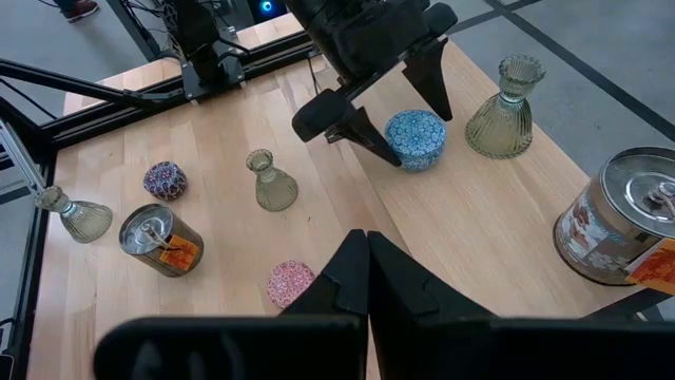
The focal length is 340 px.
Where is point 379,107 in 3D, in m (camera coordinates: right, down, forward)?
(0.055, -0.102, 0.428)

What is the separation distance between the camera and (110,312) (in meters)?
0.489

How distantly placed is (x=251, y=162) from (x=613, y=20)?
2.317m

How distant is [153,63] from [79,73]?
1.903 meters

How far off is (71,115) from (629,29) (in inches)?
97.83

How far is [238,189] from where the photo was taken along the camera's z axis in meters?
0.573

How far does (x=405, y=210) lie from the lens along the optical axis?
1.139 ft

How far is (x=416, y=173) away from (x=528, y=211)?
0.375 feet

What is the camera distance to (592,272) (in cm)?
27.8

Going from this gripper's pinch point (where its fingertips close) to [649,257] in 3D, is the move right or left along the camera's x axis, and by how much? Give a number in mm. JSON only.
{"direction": "right", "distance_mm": 207}

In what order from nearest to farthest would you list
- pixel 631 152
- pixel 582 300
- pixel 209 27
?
1. pixel 631 152
2. pixel 582 300
3. pixel 209 27

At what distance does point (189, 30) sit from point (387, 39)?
465 millimetres

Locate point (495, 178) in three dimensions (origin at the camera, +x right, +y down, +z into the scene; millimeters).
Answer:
(165, -10, 351)

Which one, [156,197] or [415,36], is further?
[156,197]

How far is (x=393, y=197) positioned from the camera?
1.170ft

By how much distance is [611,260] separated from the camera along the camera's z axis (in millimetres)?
256

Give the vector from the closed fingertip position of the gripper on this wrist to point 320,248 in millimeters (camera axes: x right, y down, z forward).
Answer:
(-33, 68, 387)

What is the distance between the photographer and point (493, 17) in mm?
2018

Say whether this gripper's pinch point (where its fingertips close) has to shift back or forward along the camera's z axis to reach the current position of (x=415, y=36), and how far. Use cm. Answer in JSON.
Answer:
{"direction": "forward", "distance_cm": 16.5}

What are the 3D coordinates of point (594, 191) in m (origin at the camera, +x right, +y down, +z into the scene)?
(0.191, 0.002, 0.249)

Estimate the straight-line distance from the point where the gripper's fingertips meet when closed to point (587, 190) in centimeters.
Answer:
23.7

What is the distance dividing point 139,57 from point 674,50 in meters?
2.986

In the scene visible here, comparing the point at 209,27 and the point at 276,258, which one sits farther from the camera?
the point at 209,27

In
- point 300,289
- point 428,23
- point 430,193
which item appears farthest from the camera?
point 300,289

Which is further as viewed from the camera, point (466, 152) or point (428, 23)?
point (466, 152)

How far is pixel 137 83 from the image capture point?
2.515 ft

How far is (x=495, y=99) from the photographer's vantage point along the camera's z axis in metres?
0.349
